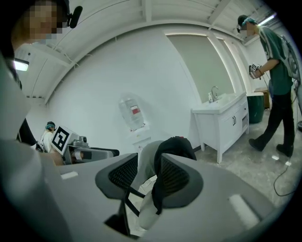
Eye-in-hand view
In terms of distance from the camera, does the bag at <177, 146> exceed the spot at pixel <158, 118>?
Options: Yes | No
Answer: No
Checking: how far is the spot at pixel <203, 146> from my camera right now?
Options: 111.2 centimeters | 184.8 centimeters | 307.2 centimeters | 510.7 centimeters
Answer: 111.2 centimeters
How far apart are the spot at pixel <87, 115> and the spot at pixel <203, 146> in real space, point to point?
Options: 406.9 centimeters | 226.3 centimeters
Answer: 226.3 centimeters
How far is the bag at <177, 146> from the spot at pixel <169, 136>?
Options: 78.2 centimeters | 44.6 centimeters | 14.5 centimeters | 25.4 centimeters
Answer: 78.2 centimeters
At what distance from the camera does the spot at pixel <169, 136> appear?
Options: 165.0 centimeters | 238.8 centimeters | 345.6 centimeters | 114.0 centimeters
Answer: 114.0 centimeters
